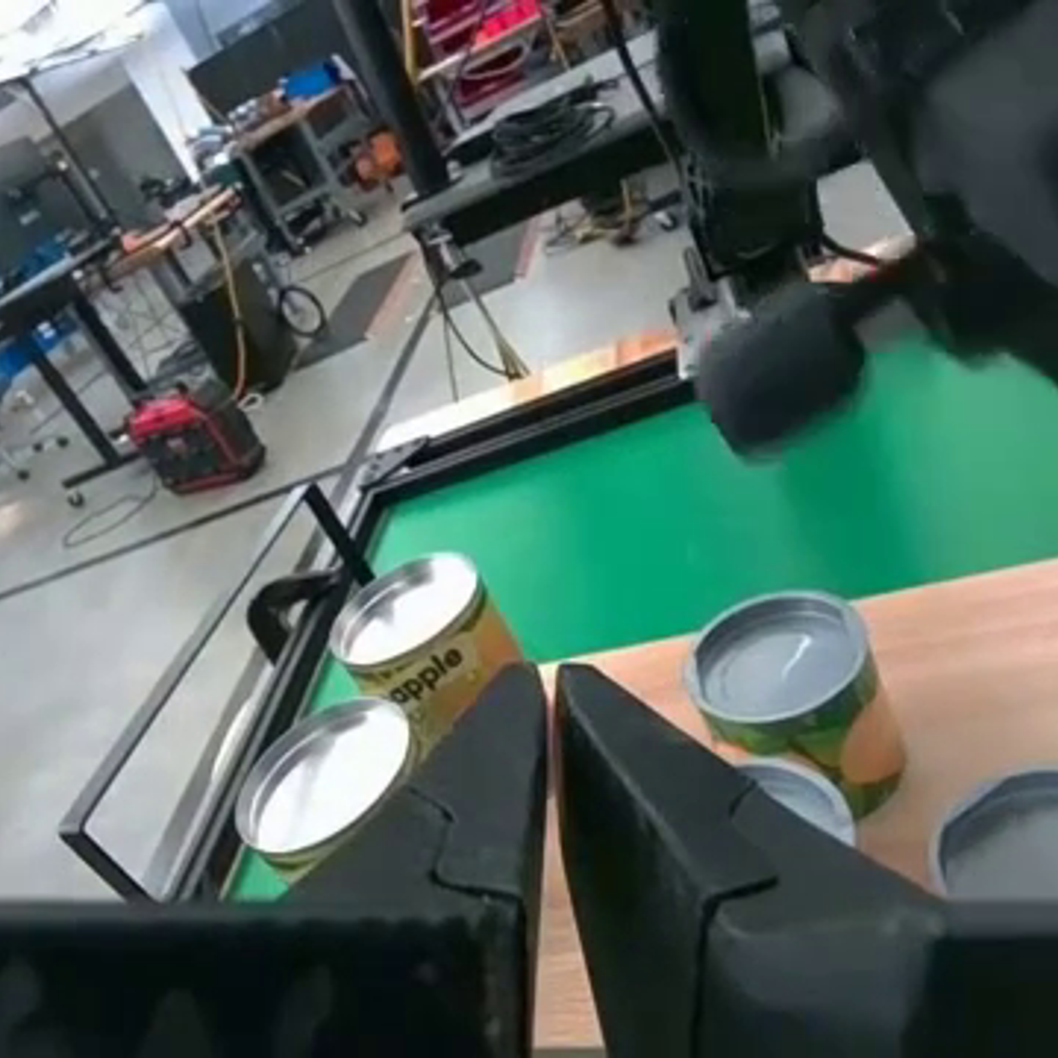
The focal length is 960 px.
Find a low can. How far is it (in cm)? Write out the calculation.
Pixel: (783, 671)
Edge pixels: (705, 628), (901, 736)
Apparent span = sqrt((901 - 705)^2 + (736 - 628)^2) = 224 px
Physical span ≈ 7.5 cm
Distance = focal length * physical span / apparent span = 960 * 7.5 / 224 = 32.1 cm
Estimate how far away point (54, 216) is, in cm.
421.3
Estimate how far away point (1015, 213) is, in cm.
17.5
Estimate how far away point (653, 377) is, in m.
0.787
